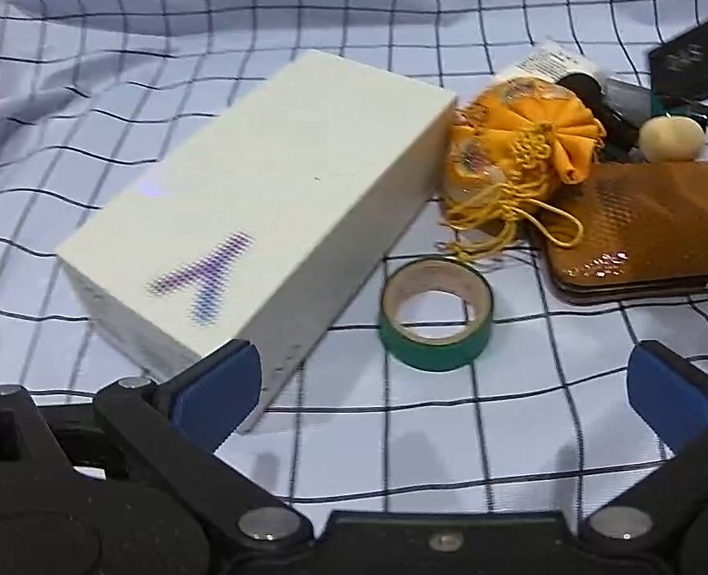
**Is the distance from the camera to the surface at (684, 57) greater than the distance to the white box seen at (267, 207)?**
No

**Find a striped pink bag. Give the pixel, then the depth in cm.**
Striped pink bag not found

**Which one is more distant from the lens: the surface at (207, 390) or the surface at (599, 405)?**
The surface at (599, 405)

**Give the pixel coordinates of a green tape roll.**
(437, 315)

**Estimate the camera's range to the orange fabric pouch. Report lengths in cm. Round it.**
24 cm

**How far apart are the surface at (378, 274) and the brown case seen at (683, 231) in real space, point to point? Report lengths in cm. Round it.**
14 cm

**Is it the case that the surface at (431, 508) lies farther from the camera than the surface at (139, 128)?**
No

